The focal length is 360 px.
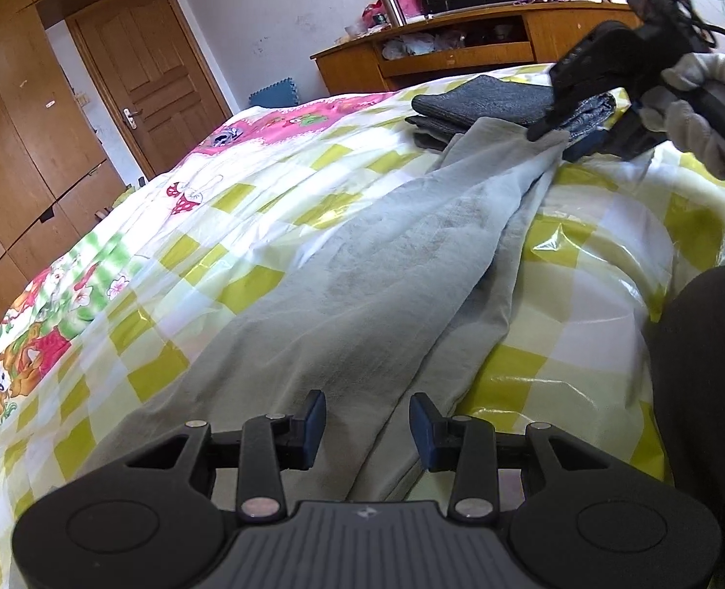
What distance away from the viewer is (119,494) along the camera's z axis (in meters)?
0.05

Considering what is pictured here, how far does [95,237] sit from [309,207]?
2.642 ft

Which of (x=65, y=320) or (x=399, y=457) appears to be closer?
(x=399, y=457)

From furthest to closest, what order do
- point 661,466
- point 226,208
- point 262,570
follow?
point 226,208
point 661,466
point 262,570

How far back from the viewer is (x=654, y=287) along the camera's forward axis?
16.4 cm

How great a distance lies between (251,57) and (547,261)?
9.437ft

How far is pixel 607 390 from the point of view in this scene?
0.13m

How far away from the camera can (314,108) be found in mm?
923

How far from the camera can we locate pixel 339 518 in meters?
0.06

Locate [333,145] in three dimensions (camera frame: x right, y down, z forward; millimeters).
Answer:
(-42, -219, 502)

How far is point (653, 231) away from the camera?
7.28 inches

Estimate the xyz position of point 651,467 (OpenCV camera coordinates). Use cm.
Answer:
(12.3, 7.1, 10.4)

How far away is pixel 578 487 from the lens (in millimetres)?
57

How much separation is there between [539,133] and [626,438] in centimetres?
25.1

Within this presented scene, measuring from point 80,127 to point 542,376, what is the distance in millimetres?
2443

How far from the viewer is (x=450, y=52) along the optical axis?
3.383ft

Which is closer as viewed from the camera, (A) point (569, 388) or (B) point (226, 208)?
(A) point (569, 388)

